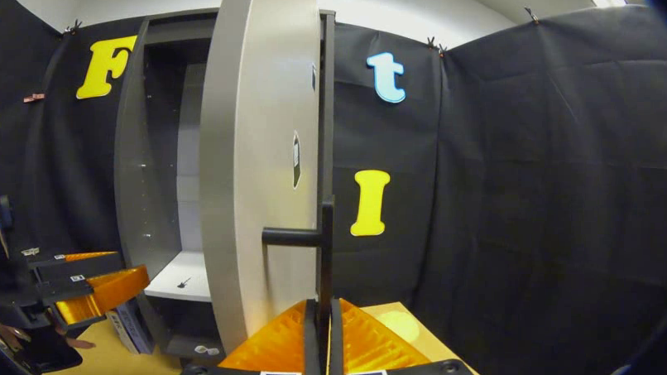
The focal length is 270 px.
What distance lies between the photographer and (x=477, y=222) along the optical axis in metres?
0.915

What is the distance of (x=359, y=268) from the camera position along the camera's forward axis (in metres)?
1.046

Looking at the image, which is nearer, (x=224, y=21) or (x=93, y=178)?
(x=224, y=21)

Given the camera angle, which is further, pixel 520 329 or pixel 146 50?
pixel 520 329

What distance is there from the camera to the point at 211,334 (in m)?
0.539

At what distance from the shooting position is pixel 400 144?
3.384ft

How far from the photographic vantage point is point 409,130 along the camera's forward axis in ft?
3.396

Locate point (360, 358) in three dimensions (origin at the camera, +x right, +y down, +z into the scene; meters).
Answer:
(0.011, 0.070, 0.077)

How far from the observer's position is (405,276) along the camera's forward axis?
3.614 feet

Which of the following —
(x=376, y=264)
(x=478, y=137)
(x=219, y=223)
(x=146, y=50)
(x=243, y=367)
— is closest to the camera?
(x=243, y=367)

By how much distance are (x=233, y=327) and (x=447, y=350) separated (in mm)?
818

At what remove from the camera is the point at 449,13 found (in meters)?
1.124

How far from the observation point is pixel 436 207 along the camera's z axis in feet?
3.534

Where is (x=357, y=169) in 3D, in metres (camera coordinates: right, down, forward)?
(0.093, -0.078, 0.998)

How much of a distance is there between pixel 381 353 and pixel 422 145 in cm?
107.2

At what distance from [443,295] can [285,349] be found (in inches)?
45.50

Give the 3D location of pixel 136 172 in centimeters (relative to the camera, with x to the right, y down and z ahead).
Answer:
(-37.1, -3.0, 40.2)

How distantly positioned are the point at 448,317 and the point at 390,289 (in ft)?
1.038

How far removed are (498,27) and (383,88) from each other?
1298 mm

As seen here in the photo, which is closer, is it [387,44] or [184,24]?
[184,24]

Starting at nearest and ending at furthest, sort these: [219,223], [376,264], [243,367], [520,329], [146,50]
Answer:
1. [243,367]
2. [219,223]
3. [146,50]
4. [520,329]
5. [376,264]

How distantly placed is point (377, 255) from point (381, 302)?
27.4 centimetres

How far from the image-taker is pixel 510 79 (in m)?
0.752
